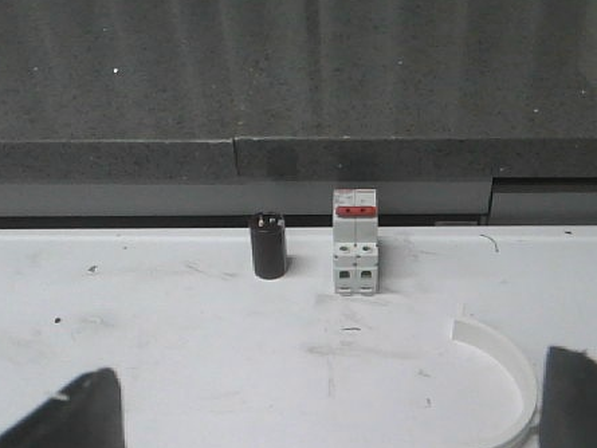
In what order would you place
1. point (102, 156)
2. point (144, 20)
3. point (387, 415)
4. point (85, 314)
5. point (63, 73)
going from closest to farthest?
point (387, 415)
point (85, 314)
point (102, 156)
point (63, 73)
point (144, 20)

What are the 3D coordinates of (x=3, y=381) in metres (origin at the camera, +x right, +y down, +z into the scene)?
(-0.211, 0.113, 0.483)

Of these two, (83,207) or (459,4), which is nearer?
(83,207)

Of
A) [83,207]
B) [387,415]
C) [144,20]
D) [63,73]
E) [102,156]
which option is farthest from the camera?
[144,20]

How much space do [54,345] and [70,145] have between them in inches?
6.79

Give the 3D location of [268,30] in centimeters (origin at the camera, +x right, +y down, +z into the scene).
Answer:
(-3.4, -22.6, 77.7)

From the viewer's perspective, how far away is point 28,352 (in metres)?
0.506

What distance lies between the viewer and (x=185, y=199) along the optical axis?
0.616 metres

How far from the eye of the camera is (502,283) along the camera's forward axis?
0.541 metres

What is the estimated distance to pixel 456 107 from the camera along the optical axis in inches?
23.36

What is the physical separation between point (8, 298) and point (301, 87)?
1.053 feet

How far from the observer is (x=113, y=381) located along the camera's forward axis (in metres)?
0.113

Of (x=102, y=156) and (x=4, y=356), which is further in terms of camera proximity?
(x=102, y=156)

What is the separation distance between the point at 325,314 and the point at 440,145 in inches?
6.77

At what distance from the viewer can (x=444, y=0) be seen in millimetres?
840

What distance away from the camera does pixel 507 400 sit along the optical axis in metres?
0.445

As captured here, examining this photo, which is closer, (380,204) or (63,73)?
(380,204)

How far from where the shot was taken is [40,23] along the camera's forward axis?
0.825 meters

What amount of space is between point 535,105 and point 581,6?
0.295 metres

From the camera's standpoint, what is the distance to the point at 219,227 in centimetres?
63.3

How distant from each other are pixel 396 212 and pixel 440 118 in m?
0.096

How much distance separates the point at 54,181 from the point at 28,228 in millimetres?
79

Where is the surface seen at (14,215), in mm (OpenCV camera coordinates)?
(-268, -8, 639)
